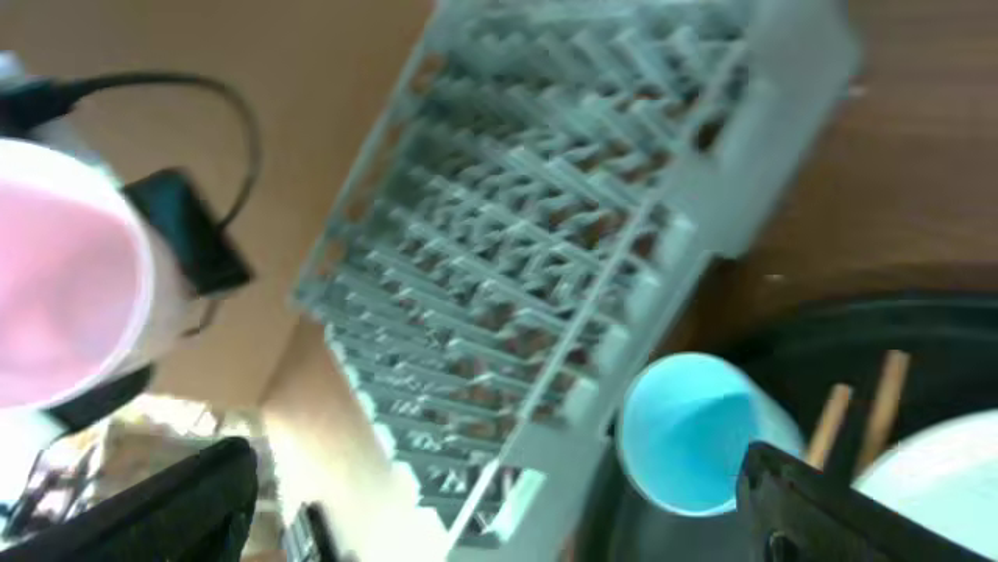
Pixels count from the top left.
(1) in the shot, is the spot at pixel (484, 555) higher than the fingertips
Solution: No.
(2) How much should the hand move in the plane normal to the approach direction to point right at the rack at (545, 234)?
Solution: The in-plane displacement from the gripper axis to the rack at (545, 234) amounts to 4.5 cm to the right and 8.8 cm down.
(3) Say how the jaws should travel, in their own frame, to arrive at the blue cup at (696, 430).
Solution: It's 12.0 cm to the right, 13.7 cm down and 16.7 cm forward.
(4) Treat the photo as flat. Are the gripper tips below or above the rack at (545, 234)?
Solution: In the photo, the gripper tips are below the rack at (545, 234).
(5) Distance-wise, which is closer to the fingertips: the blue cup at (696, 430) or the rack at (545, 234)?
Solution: Should be the blue cup.
